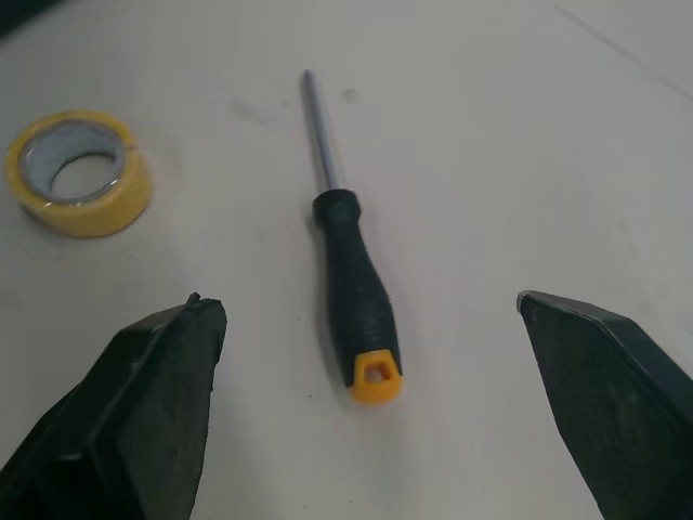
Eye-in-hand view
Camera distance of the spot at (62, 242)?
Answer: Somewhere near 6.2 in.
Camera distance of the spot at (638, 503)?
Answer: Somewhere near 2.4 in.
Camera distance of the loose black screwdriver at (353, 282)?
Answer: Somewhere near 5.9 in.
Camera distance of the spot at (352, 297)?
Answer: Somewhere near 5.8 in.
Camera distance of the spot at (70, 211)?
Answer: Somewhere near 5.8 in.
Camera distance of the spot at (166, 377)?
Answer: Somewhere near 2.6 in.
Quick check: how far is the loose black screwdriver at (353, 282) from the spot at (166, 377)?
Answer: I'd say 3.5 in.
